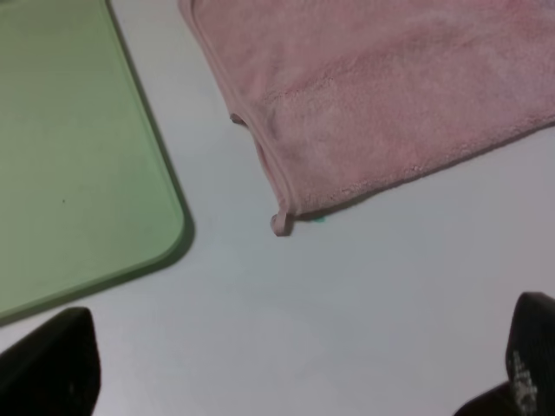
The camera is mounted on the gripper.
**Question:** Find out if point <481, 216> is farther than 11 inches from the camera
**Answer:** Yes

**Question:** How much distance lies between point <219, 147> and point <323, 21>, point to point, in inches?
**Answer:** 7.2 inches

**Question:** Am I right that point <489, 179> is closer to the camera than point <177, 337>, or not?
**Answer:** No

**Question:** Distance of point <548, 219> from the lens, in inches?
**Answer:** 16.1 inches

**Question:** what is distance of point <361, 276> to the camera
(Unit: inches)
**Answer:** 15.2 inches

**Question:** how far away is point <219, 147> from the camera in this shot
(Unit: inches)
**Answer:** 18.0 inches

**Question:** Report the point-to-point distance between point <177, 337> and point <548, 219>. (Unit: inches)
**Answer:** 11.5 inches

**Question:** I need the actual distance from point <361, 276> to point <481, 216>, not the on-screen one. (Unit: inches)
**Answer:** 4.3 inches

